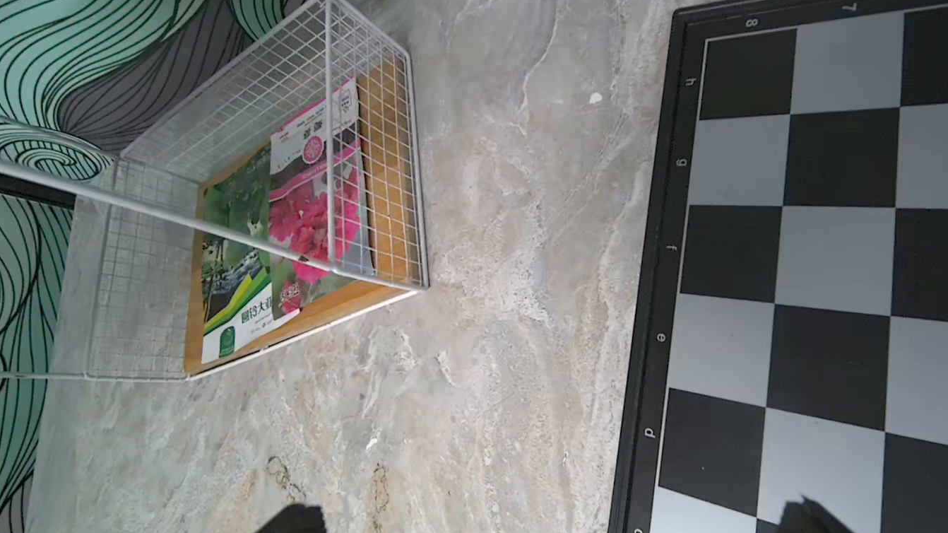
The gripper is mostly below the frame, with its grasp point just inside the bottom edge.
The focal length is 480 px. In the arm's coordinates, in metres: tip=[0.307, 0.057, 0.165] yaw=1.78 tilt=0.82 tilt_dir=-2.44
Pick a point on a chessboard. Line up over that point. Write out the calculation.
Chessboard: pixel (922, 320)
Where the gripper would land: (680, 448)
Offset right in the image ≈ 0.091 m
Offset up in the image ≈ 0.048 m
Image right, in the arm's axes = (cos(yaw), sin(yaw)) = (cos(1.78), sin(1.78)) = (-0.208, 0.978)
Image up, in the arm's axes = (-sin(yaw), cos(yaw)) = (-0.978, -0.208)
Move = offset right · image right + offset up · image up = 0.091 · (-0.208, 0.978) + 0.048 · (-0.978, -0.208) = (-0.066, 0.079) m
Goal = tip + move = (0.307, 0.057) + (-0.066, 0.079) = (0.241, 0.136) m
Distance to move = √((-0.066)² + 0.079²) = 0.103 m
Already lined up (within 0.02 m)? 0.103 ≥ 0.02, so no
